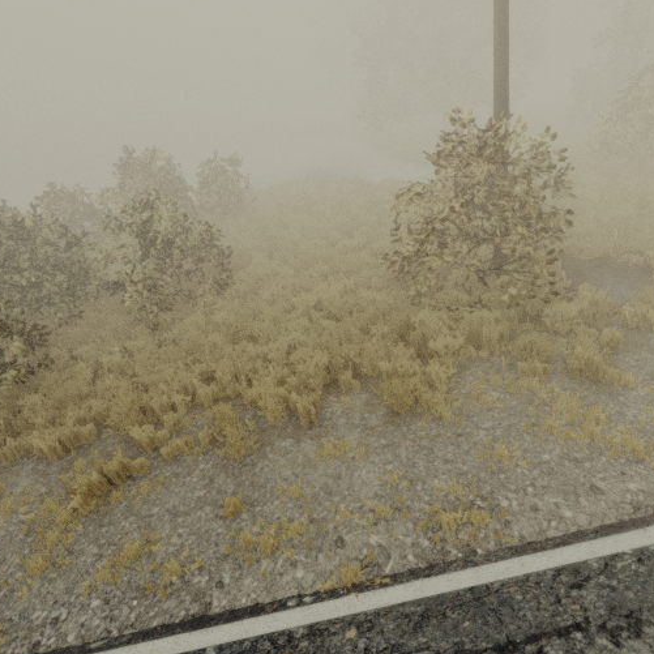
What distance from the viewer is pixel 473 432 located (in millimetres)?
5711

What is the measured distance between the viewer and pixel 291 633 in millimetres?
3902

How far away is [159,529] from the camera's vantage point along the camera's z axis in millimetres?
5333

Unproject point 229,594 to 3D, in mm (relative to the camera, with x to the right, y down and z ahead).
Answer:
(-1001, 2742, 4450)

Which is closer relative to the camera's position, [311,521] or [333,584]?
[333,584]

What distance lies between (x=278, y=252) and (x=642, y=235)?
9.75 metres

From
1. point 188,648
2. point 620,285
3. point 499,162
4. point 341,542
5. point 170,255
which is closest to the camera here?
point 188,648

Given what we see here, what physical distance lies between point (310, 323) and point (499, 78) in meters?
5.88

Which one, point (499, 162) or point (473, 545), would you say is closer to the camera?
point (473, 545)

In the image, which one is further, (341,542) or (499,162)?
(499,162)

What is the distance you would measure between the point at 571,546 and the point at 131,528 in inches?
198

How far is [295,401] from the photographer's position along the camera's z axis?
6.66m

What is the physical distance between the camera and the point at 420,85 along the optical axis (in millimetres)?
30482

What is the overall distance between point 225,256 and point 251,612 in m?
9.09

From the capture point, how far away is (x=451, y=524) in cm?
452

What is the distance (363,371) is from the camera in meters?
7.45

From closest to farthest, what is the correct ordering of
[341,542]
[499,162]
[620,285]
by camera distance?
[341,542]
[499,162]
[620,285]

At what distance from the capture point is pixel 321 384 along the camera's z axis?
23.5 feet

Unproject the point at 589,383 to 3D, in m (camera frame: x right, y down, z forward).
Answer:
(3.87, 0.81, 6.11)

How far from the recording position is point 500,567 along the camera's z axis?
4.05 m

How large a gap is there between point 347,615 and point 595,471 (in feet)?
10.6
